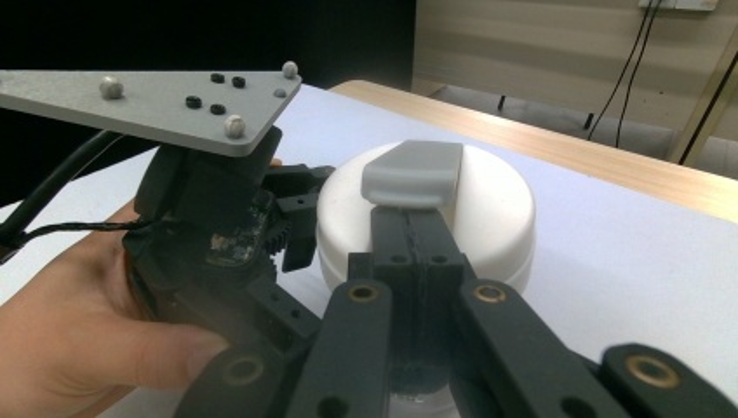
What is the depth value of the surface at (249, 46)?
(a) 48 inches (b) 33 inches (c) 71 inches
(b) 33 inches
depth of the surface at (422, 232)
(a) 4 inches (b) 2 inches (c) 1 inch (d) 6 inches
(a) 4 inches
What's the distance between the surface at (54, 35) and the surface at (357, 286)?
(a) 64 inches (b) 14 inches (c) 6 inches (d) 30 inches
(d) 30 inches
